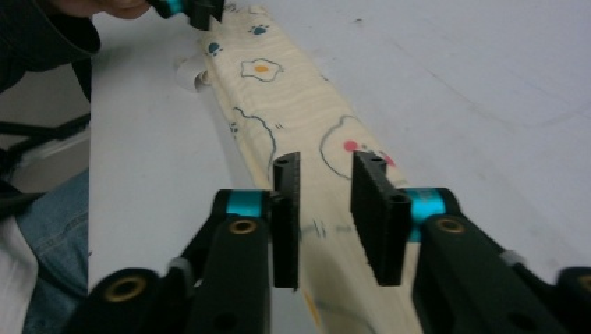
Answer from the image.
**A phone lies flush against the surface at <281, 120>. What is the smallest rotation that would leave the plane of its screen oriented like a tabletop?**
8 deg

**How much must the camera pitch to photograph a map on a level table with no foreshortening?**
37 deg

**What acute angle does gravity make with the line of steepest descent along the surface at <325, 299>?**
64 deg

